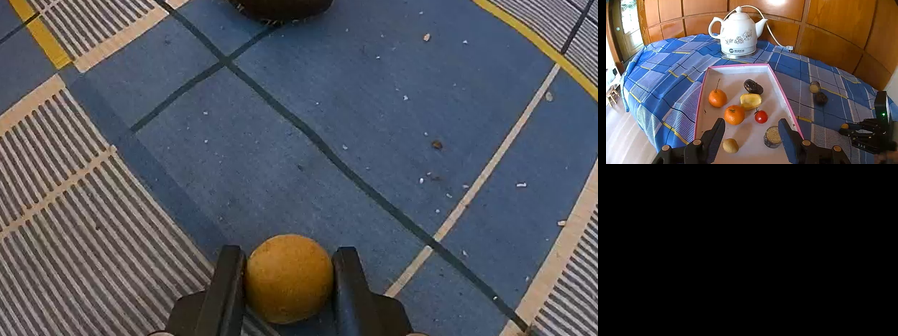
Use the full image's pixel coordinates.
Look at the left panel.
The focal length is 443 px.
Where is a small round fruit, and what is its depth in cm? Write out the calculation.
Position in the image: (288, 278)
Edge pixels: (284, 234), (294, 324)
Span in the image = sqrt((294 - 284)**2 + (324 - 234)**2) = 91 px
Actual span ~ 2.4 cm
Distance from the camera = focal length * actual span / span in the image = 443 * 2.4 / 91 = 11.7 cm
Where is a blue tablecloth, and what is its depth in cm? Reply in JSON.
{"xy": [441, 72], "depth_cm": 16.1}
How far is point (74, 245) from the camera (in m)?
0.122
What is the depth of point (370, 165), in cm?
14.2
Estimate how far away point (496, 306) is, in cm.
12.0
